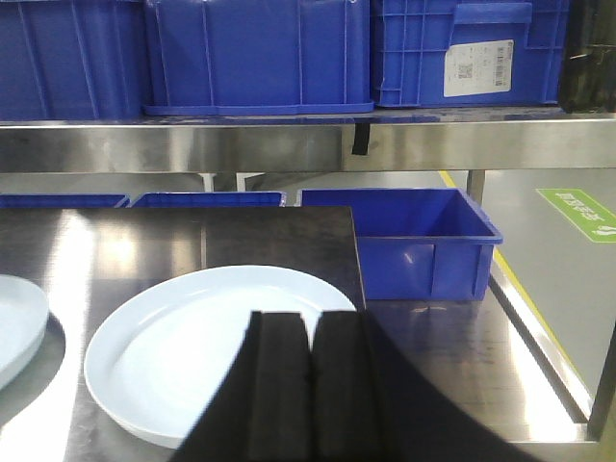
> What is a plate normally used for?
A plate is normally used for holding and serving food.
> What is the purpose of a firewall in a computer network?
A firewall monitors network traffic and blocks connections that its security rules do not permit.
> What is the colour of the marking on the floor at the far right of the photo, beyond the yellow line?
Bright green
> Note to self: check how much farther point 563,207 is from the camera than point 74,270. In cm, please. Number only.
186.9
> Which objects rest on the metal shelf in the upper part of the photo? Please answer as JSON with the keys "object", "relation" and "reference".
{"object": "blue bins", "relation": "on", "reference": "metal shelf"}
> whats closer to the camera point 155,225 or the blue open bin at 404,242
point 155,225
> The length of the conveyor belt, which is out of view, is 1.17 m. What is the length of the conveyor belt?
The length of the conveyor belt is 1.17 m.
